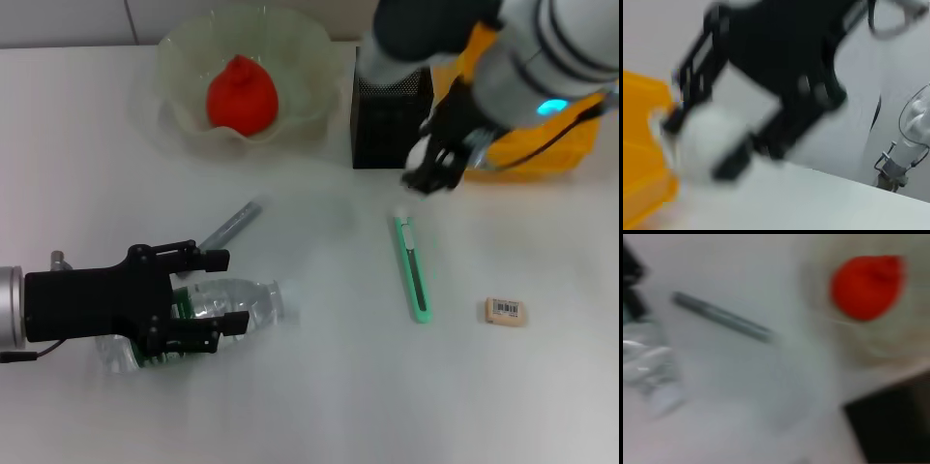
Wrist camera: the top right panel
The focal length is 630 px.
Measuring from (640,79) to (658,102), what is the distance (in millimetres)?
26

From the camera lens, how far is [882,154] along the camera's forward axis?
2.050 m

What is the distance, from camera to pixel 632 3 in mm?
869

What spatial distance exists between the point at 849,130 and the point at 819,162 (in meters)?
0.061

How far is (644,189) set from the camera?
465 mm

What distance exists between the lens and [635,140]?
0.544 metres

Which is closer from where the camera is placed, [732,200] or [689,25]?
[732,200]

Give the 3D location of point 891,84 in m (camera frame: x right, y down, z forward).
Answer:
(0.465, -0.121, 2.663)

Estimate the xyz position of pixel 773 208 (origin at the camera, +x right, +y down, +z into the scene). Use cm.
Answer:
(-0.3, 9.6, 64.7)

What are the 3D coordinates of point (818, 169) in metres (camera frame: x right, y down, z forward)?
(0.058, 0.077, 0.886)

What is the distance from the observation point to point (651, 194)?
1.590ft

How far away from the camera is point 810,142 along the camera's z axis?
0.880 meters

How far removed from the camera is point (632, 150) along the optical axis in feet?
1.774

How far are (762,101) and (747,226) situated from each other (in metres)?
0.316

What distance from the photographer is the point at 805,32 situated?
1.085 ft

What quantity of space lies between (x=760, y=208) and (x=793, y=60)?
0.329 meters

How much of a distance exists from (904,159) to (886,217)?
1.297 meters

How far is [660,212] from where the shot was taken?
56.8 cm

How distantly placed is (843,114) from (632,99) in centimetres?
39.3
